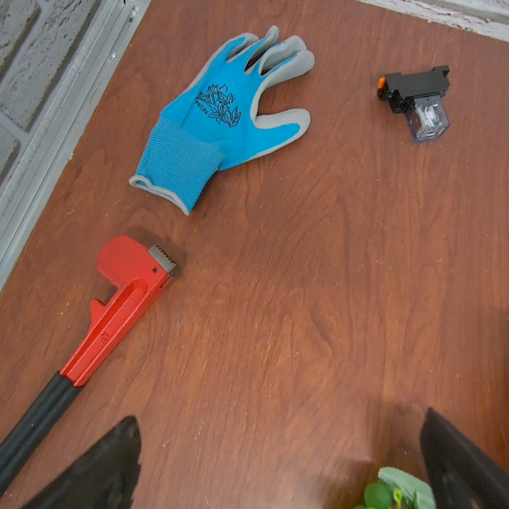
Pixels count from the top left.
Relative to the jaws, the side-to-side position of the blue glove is 74mm to the left.
Relative to the jaws, the side-to-side position of the small black relay is 134mm to the right.
The distance between the camera and the small black relay comes out to 297mm.
In the gripper frame, the vertical correction needed to align with the blue glove is 64mm up.
